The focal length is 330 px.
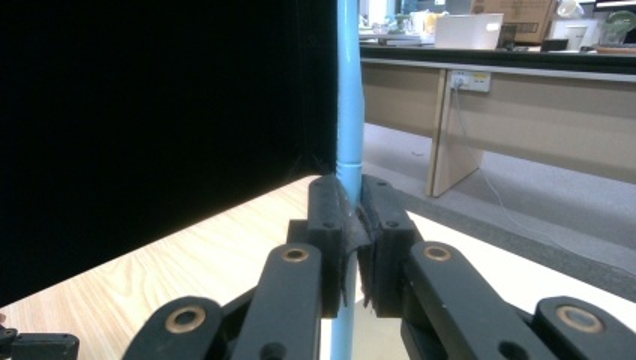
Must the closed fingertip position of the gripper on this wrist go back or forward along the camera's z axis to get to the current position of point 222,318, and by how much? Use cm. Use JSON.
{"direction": "back", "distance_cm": 5.6}

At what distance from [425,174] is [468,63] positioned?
1.71 meters

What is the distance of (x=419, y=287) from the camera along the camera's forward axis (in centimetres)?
6.5

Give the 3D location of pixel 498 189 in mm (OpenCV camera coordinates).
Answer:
(1277, 71, 2285)

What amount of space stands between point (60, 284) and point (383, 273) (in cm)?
45.0

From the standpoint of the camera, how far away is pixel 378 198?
9.0cm

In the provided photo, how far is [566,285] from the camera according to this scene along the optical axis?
0.35m

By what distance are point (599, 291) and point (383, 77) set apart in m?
1.94

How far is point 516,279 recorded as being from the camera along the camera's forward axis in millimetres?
362

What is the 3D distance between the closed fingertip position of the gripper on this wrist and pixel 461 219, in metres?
2.10

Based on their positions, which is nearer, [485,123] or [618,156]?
[618,156]

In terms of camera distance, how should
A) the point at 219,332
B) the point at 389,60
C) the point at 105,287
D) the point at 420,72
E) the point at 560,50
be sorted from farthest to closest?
the point at 420,72 → the point at 560,50 → the point at 389,60 → the point at 105,287 → the point at 219,332

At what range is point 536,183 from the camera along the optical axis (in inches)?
91.34

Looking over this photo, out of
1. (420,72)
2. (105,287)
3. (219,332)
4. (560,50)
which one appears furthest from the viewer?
(420,72)

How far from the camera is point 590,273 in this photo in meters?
1.54

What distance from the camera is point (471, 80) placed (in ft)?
5.45

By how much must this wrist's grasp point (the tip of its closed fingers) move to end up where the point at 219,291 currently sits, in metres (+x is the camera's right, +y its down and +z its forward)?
(-0.118, 0.119, 0.252)

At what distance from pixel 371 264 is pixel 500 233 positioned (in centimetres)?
209.5

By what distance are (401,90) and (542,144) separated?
0.84 m

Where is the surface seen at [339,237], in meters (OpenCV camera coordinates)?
(0.005, 0.014, 0.077)

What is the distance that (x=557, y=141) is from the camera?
58.41 inches

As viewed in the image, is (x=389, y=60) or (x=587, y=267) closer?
(x=389, y=60)

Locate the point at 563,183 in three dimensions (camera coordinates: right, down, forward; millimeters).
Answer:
(1746, 29, 2296)

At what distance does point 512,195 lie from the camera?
2.19 metres

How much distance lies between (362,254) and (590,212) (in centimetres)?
250.8

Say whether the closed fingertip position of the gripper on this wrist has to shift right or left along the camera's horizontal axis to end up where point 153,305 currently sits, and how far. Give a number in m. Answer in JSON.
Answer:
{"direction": "left", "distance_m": 0.186}

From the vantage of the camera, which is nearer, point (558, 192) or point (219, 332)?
point (219, 332)
